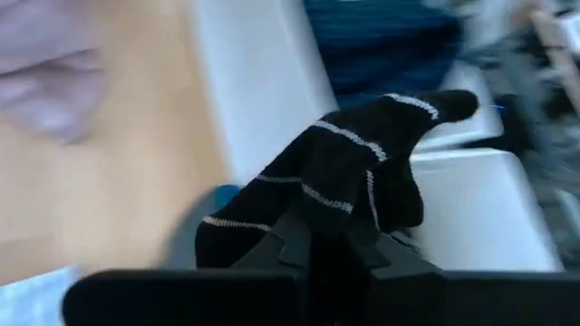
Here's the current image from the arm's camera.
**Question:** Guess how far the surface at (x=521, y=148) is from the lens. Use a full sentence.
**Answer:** The depth of the surface at (x=521, y=148) is 2.204 meters.

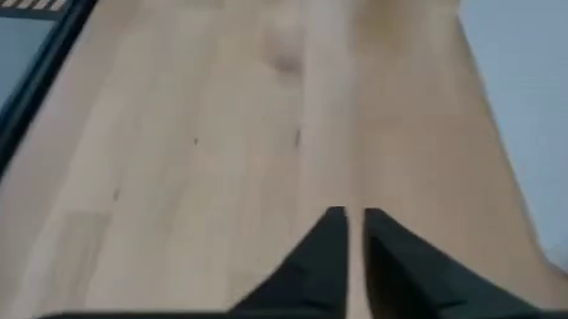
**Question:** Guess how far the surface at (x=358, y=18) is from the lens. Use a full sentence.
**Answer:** The depth of the surface at (x=358, y=18) is 0.470 meters.

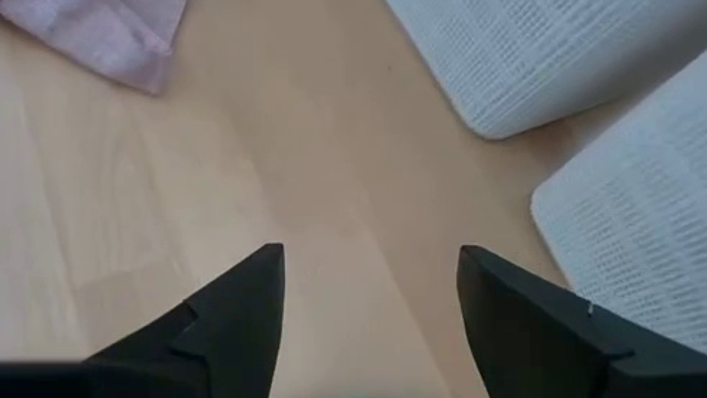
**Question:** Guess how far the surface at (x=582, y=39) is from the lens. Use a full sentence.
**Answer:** The depth of the surface at (x=582, y=39) is 0.229 meters.

